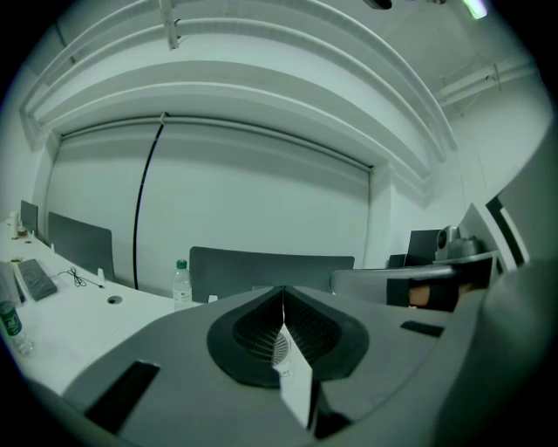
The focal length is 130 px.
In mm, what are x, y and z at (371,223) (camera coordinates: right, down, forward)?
(800, 19, 1024)

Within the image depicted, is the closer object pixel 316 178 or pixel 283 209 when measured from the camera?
pixel 283 209

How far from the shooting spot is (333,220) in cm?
95.1

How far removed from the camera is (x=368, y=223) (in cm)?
105.7

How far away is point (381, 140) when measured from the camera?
2.994 feet

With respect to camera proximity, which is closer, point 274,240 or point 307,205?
point 274,240

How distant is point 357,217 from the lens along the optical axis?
1022 mm

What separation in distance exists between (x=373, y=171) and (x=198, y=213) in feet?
4.845

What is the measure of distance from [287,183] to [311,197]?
199mm

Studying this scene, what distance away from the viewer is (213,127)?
719 millimetres

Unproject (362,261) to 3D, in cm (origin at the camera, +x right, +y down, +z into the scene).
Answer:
(72.5, 35.4, 103.9)

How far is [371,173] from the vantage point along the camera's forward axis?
107.4 cm

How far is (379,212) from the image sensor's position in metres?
0.968

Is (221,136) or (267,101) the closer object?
(267,101)

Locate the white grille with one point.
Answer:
[280,347]

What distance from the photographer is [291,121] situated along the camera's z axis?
0.736 m

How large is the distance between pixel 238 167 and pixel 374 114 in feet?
3.691

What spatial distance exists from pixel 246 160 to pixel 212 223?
0.449m
